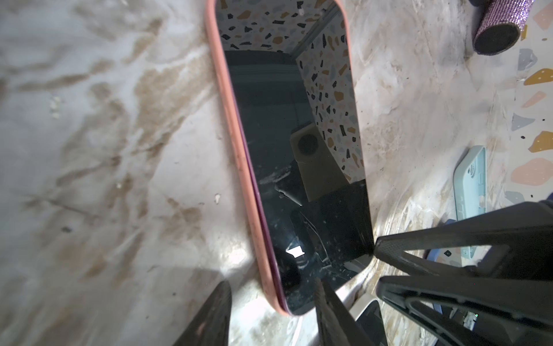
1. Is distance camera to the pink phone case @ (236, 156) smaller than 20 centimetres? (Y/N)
Y
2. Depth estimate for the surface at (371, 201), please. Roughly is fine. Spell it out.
sixteen centimetres
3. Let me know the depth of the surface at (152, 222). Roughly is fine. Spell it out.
eight centimetres
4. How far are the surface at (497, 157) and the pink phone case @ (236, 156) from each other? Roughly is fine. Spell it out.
forty-nine centimetres
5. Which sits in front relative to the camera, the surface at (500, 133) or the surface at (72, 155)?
the surface at (72, 155)
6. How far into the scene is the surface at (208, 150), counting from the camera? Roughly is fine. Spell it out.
nine centimetres
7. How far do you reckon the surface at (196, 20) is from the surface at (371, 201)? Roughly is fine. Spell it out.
fifteen centimetres
